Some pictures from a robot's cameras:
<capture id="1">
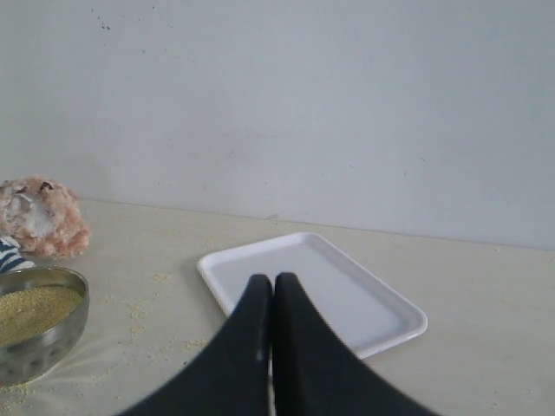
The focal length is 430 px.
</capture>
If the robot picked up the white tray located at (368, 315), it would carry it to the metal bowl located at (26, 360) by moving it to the left in the frame.
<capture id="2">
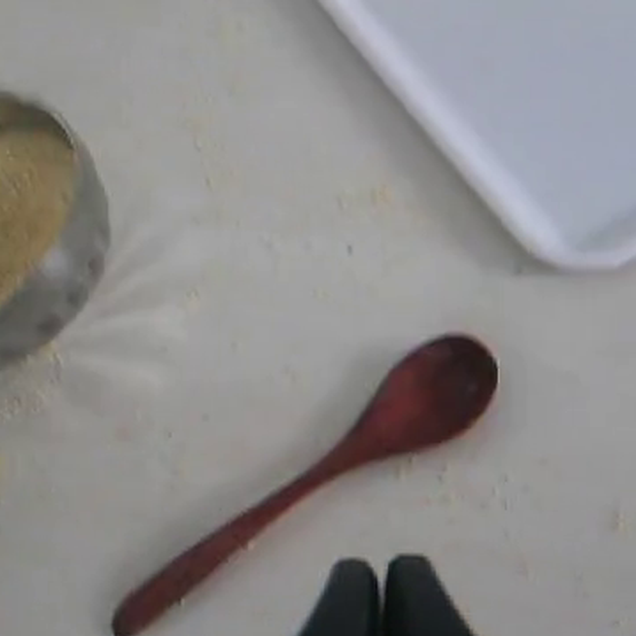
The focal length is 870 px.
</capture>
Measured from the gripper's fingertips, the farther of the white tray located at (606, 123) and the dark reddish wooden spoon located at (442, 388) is the white tray.
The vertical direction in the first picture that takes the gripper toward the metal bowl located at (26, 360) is down.
